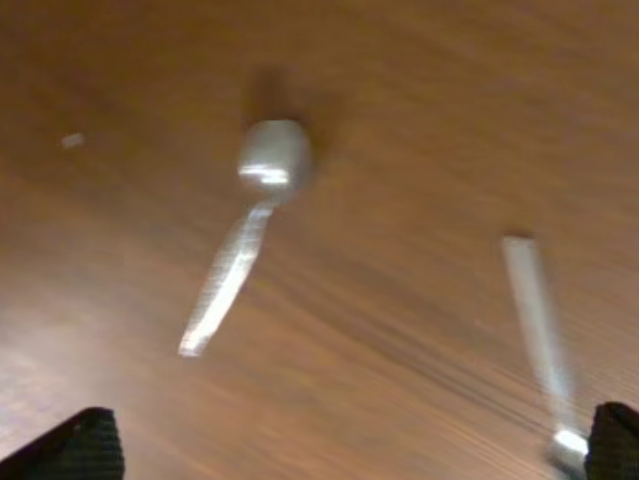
Query: fingertips—the spoon at (274,165) distance, in centimetres? Use a full sentence.
Result: The gap from the gripper tips to the spoon at (274,165) is around 19.0 cm.
